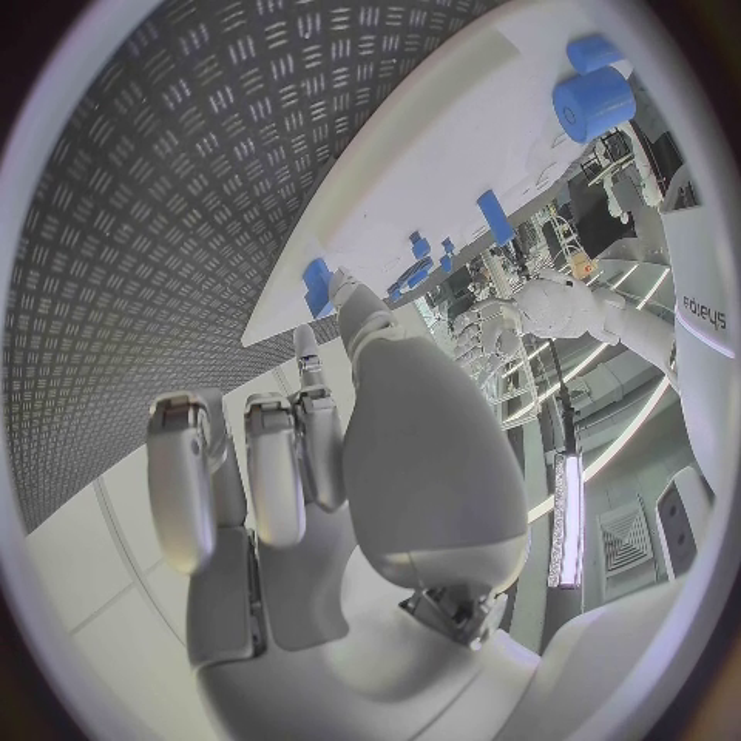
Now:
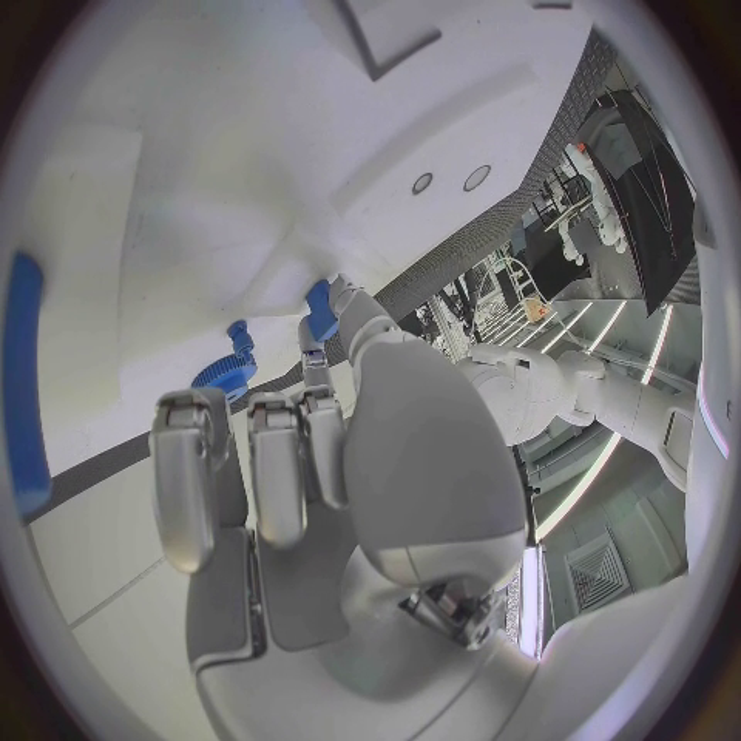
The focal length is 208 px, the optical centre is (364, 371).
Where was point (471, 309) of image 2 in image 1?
[524, 255]
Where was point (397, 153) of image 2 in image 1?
[520, 185]
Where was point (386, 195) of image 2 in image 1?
[511, 196]
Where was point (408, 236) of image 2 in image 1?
[507, 208]
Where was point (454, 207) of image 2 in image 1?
[528, 196]
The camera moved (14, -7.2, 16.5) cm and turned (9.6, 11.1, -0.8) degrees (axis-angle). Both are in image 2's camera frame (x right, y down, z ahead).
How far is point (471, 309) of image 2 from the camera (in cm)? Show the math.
Same point in image 1: (524, 255)
Lens distortion: too large to triangulate
Depth by eye ~ 67.1 cm
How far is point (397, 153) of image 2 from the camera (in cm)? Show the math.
Same point in image 1: (520, 185)
Lens distortion: too large to triangulate
Depth by eye ~ 7.0 cm
